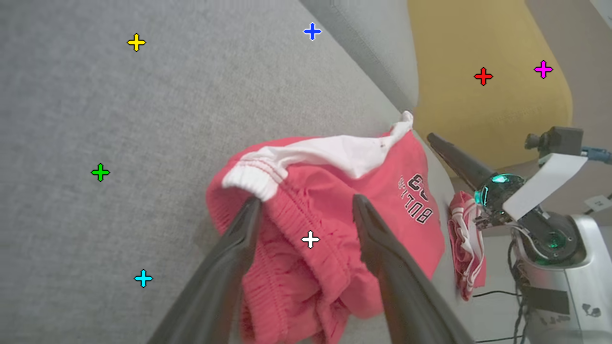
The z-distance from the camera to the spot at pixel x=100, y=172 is 3.8 inches.
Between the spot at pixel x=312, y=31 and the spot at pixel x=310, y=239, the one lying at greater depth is the spot at pixel x=312, y=31.
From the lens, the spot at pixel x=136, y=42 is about 4.6 inches away.
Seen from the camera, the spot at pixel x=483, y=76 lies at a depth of 25.3 inches.
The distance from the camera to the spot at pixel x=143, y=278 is 3.9 inches.
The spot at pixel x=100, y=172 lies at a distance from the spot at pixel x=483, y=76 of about 33.8 inches.
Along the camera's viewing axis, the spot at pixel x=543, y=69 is 22.3 inches out.
